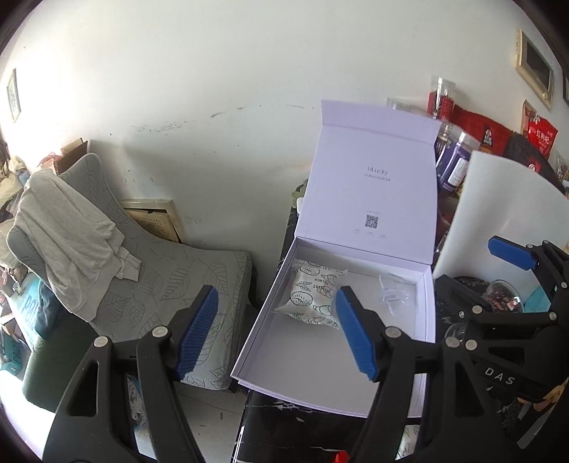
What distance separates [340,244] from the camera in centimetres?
31.6

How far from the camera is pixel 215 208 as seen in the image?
699 millimetres

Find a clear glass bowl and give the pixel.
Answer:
(503, 296)

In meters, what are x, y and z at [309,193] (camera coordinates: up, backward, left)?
(0.057, -0.348, -0.051)

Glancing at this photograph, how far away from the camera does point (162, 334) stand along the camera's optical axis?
6.7 centimetres

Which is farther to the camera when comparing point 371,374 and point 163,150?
point 163,150

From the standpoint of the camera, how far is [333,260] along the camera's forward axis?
0.34 metres

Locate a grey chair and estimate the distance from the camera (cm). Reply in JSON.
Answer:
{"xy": [149, 271], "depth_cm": 66.2}

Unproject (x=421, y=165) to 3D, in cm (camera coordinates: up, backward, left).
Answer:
(11.1, -31.2, -25.2)

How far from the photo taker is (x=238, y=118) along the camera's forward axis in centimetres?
48.3

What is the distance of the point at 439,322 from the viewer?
25.5 centimetres

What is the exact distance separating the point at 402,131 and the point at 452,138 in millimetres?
97

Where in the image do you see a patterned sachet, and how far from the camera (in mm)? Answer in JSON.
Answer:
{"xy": [313, 296], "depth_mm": 267}

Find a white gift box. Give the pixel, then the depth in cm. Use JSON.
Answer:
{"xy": [306, 370], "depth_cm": 23.5}

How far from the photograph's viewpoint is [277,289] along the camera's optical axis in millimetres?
283

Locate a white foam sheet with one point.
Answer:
(498, 214)

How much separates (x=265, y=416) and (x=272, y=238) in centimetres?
58.3

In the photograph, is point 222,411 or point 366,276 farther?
point 222,411

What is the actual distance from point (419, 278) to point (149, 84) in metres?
0.77

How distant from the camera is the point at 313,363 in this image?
9.53 inches

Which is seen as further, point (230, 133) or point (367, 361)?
point (230, 133)

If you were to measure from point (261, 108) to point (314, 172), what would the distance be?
23.6 cm
